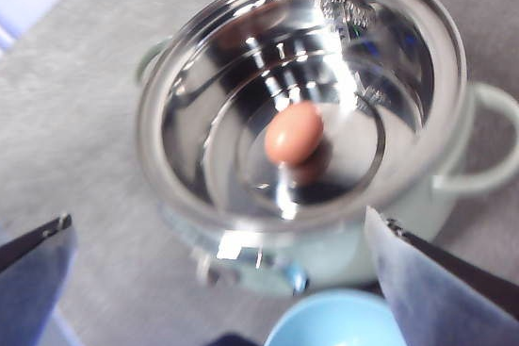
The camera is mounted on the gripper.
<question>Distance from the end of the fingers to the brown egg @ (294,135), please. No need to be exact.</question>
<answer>212 mm</answer>
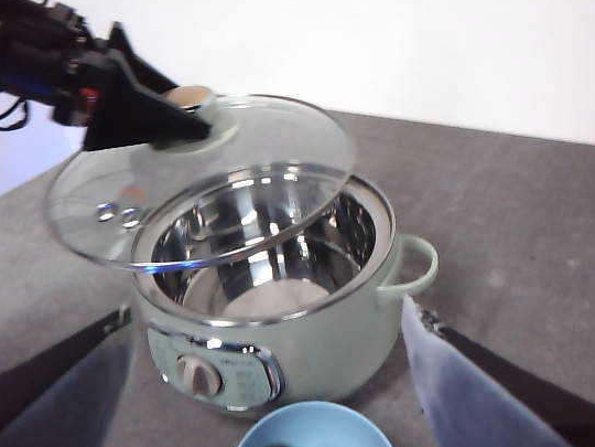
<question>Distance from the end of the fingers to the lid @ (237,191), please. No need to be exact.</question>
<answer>347 mm</answer>
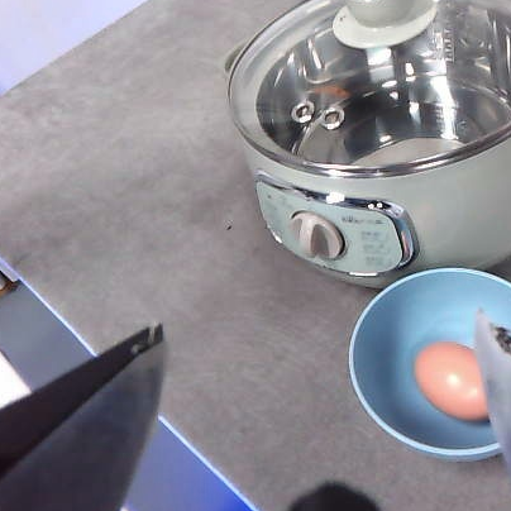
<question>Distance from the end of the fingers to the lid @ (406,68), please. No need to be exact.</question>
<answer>382 mm</answer>
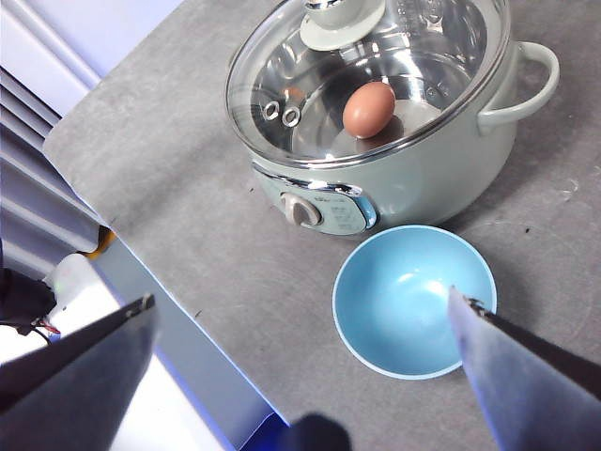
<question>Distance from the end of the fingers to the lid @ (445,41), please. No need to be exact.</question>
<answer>340 mm</answer>
